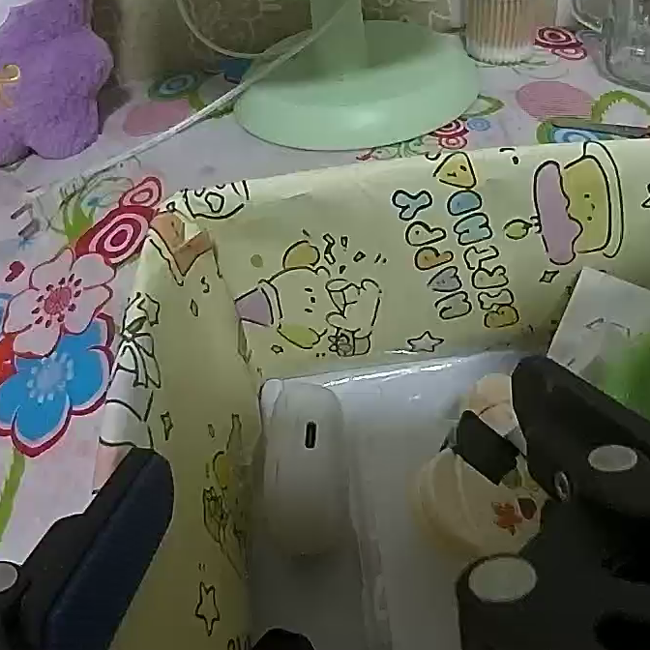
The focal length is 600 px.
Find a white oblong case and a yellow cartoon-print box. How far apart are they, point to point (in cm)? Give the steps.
White oblong case: at (303, 472), depth ~ 15.8 cm
Yellow cartoon-print box: at (451, 240), depth ~ 18.5 cm
Difference across the image ~ 7.9 cm
Depth difference = 18.5 - 15.8 = 2.7 cm
Distance = sqrt(difference across the image**2 + depth difference**2) = sqrt(7.9**2 + 2.7**2) = 8.3 cm
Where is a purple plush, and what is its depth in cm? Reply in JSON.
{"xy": [27, 27], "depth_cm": 32.6}
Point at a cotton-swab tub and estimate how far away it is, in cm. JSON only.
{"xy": [499, 7], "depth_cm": 39.2}
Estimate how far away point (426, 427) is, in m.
0.209
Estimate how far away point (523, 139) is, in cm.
35.0
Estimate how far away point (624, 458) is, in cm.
7.6
